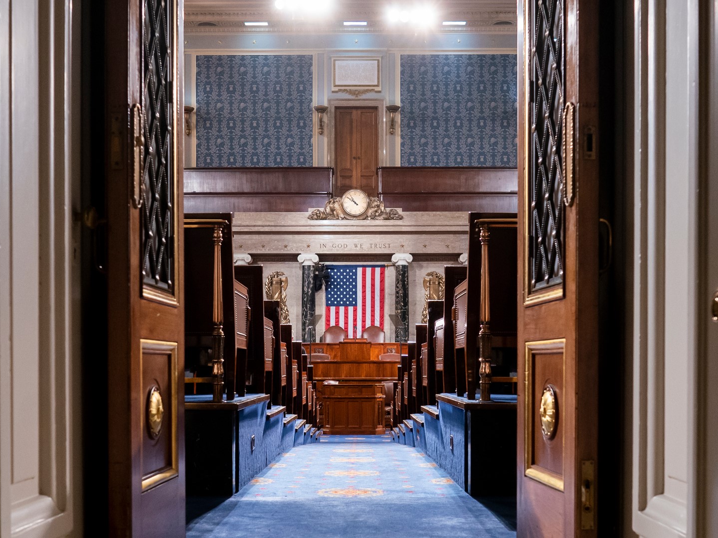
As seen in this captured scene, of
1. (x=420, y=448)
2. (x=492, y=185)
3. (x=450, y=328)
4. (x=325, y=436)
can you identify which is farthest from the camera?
(x=492, y=185)

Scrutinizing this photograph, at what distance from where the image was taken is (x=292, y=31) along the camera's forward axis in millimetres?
15697

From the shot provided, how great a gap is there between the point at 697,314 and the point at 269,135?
14.6 m

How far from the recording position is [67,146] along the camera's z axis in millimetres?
1870

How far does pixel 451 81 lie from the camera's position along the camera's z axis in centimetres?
1566

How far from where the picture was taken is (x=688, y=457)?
1434 mm

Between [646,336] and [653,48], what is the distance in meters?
0.66

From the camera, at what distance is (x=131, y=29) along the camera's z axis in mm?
2060

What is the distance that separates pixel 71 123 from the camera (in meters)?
1.92

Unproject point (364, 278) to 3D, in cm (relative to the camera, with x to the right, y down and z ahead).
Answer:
(11, 18, 1522)

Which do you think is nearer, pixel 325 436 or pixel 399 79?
pixel 325 436

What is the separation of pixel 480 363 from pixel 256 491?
4.14 ft

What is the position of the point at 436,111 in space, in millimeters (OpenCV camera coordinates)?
(1468, -3001, 15601)

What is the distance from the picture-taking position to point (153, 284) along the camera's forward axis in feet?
7.25

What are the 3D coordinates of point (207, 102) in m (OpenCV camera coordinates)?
(-2.90, -3.19, 15.57)

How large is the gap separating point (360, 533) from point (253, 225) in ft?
40.9

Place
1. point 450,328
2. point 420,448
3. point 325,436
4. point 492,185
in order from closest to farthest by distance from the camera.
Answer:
point 450,328
point 420,448
point 325,436
point 492,185

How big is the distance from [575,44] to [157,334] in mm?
1326

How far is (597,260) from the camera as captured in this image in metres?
1.99

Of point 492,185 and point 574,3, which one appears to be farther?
point 492,185

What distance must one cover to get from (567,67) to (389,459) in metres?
3.84

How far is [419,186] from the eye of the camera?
15.1 m

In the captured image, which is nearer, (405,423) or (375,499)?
(375,499)
